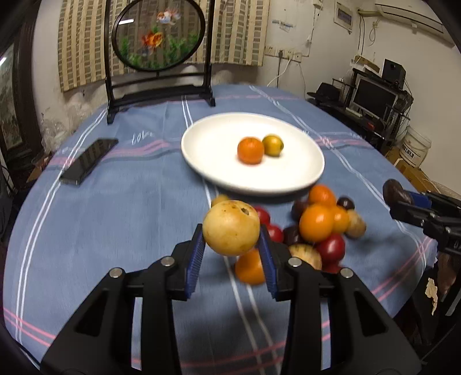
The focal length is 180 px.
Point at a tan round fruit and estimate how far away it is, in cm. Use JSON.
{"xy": [231, 228], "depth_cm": 9.6}
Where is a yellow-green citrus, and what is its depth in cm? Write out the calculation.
Location: (272, 145)
Edge pixels: (272, 134), (272, 157)
Apparent size = 157 − 134 = 23 px
Real size ≈ 4.0 cm
Depth = focal length × real size ÷ apparent size = 180 × 4.0 ÷ 23 = 31.3 cm
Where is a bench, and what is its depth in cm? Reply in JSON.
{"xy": [121, 208], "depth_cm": 20.8}
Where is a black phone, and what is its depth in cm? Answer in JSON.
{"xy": [88, 161], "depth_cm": 26.7}
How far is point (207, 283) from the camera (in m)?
0.151
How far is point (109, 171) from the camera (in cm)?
26.0
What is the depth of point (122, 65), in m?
0.729
